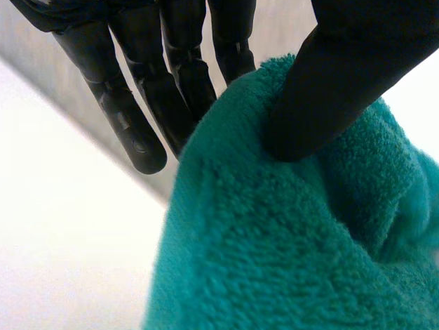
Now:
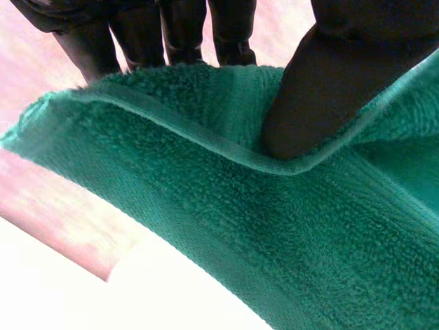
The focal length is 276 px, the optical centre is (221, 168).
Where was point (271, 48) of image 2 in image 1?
out of view
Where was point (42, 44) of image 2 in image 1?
out of view
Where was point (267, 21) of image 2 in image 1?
out of view
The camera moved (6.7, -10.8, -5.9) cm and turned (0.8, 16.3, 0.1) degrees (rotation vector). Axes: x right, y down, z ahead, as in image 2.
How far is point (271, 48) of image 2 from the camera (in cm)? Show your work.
In image 1: out of view, so can't triangulate
Depth ≈ 63.7 cm
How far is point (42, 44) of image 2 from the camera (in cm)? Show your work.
In image 1: out of view, so can't triangulate
Depth ≈ 49.6 cm
